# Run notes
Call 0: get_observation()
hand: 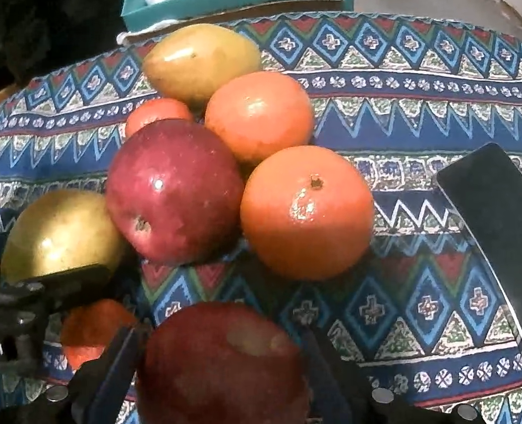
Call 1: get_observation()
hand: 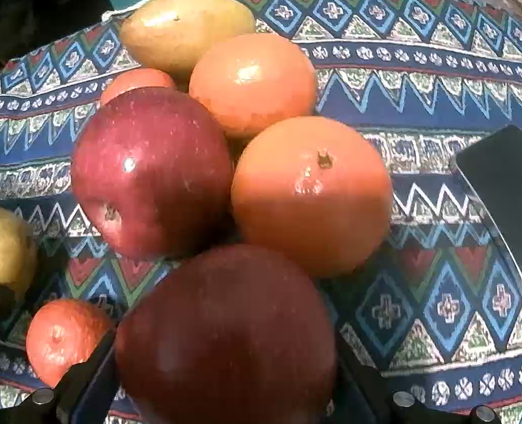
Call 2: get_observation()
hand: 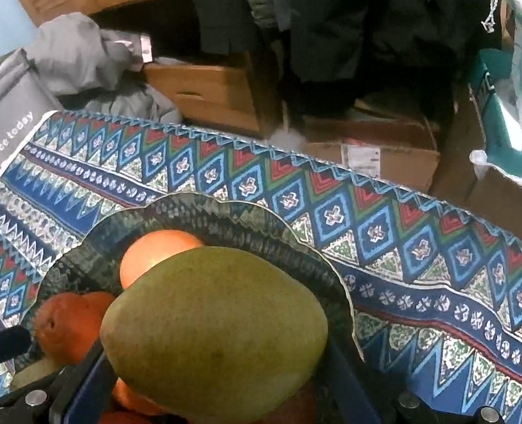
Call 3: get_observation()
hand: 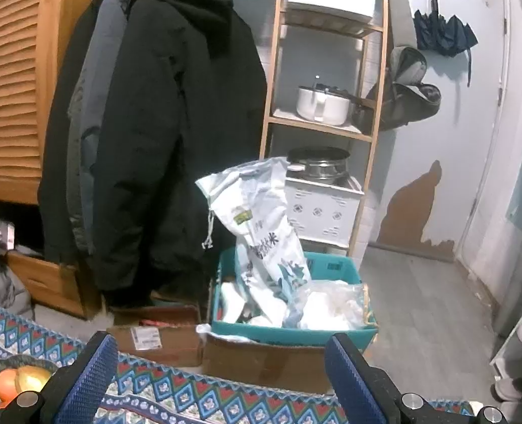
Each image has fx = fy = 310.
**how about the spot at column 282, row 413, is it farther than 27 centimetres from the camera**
Yes.

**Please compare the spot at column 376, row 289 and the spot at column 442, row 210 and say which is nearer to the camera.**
The spot at column 376, row 289.

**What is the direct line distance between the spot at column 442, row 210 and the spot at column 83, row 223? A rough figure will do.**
179 centimetres.

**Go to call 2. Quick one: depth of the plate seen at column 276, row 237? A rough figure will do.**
19 centimetres.

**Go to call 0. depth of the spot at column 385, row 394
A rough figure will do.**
7 centimetres.

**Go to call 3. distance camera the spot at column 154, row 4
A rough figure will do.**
54 centimetres.

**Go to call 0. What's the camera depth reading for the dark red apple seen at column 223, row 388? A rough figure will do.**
9 centimetres.

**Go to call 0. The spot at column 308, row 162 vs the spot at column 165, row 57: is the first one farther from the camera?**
No.

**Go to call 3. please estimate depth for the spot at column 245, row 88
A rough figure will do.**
83 centimetres.

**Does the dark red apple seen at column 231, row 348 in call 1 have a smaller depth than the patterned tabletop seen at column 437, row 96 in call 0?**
Yes.

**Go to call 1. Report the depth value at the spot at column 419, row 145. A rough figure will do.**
16 centimetres.

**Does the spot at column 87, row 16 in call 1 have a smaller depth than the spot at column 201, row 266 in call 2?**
No.

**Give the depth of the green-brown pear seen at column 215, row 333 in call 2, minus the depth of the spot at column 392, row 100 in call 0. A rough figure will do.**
-13 centimetres.

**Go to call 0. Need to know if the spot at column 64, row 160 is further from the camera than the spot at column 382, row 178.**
Yes.

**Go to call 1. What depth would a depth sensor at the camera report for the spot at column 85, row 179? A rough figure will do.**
11 centimetres.

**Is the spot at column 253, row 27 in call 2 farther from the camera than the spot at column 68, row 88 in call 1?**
Yes.

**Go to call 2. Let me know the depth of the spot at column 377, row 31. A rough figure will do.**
42 centimetres.

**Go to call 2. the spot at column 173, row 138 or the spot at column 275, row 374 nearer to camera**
The spot at column 275, row 374.

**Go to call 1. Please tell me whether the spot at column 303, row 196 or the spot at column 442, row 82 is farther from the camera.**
The spot at column 442, row 82.

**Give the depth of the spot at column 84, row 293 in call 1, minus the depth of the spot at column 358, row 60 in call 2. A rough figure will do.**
-26 centimetres.

